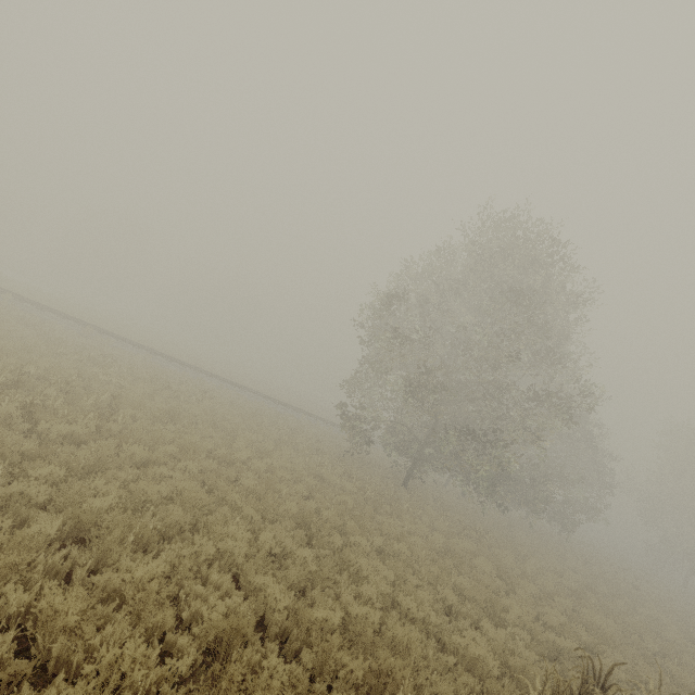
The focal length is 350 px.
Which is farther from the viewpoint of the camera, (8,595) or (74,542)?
(74,542)

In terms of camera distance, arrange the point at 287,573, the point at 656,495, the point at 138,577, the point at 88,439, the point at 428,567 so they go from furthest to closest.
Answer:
1. the point at 656,495
2. the point at 428,567
3. the point at 88,439
4. the point at 287,573
5. the point at 138,577

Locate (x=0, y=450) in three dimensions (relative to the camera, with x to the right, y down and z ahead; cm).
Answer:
(-640, 189, 641)

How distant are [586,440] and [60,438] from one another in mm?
29424

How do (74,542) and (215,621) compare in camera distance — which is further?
(74,542)

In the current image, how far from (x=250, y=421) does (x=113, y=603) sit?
14.6m

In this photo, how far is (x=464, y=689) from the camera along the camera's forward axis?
20.8ft

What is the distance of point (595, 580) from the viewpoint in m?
20.5

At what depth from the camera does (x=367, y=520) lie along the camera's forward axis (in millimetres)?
12055

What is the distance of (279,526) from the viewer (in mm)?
9062

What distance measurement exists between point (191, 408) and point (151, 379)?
12.0ft

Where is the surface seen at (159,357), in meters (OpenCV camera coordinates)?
(-14.57, 0.80, 26.88)

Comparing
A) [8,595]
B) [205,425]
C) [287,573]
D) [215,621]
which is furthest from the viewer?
[205,425]

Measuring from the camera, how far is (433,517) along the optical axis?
17812 millimetres

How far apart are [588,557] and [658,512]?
19506mm

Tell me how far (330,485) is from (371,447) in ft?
62.1

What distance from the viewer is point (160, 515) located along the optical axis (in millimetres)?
7242

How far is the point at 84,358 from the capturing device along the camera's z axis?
15.2 meters

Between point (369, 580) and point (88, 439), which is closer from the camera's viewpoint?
point (369, 580)
